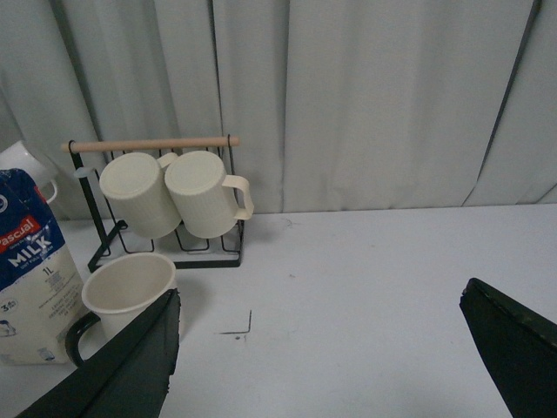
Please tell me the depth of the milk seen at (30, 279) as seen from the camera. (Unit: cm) About 31.3 cm from the camera.
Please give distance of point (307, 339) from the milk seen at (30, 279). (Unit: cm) My estimate is 28.7 cm.
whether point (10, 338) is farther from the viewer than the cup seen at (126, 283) No
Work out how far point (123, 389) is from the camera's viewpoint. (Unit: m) Close to 0.070 m.
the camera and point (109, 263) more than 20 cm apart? Yes
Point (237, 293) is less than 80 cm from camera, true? Yes
